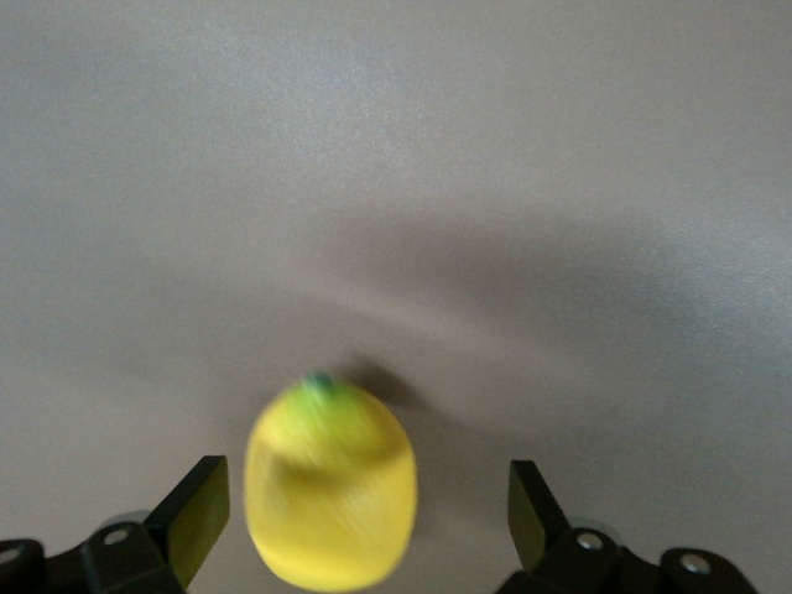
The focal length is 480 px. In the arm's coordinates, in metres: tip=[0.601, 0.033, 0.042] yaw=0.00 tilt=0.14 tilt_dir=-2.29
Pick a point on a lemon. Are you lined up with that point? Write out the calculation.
Lemon: pixel (331, 484)
Going straight down, the gripper lands at: (369, 483)
Gap right in the picture ≈ -0.008 m
Gap up in the picture ≈ 0.012 m
Picture right, in the arm's axes = (cos(yaw), sin(yaw)) = (cos(0.00), sin(0.00)) = (1.000, 0.000)
Picture up, in the arm's axes = (-sin(yaw), cos(yaw)) = (0.000, 1.000)
Move = gap right * picture right + gap up * picture up = -0.008 * (1.000, 0.000) + 0.012 * (0.000, 1.000) = (-0.008, 0.012) m
New position = tip + move = (0.601, 0.033) + (-0.008, 0.012) = (0.593, 0.045) m
Distance to move = sqrt((-0.008)^2 + 0.012^2) = 0.014 m
Lined up (within 0.02 m)? 0.014 < 0.02, so yes
